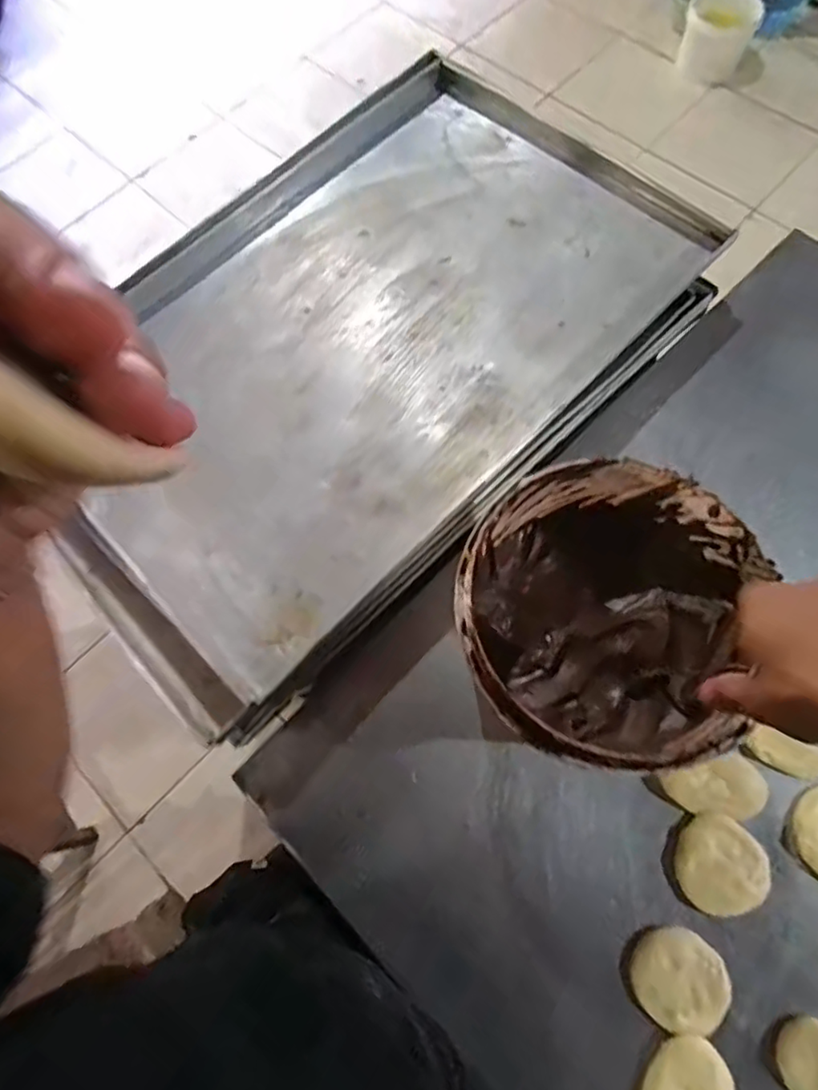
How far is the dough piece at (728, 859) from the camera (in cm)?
50.0
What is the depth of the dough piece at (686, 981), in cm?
47.2
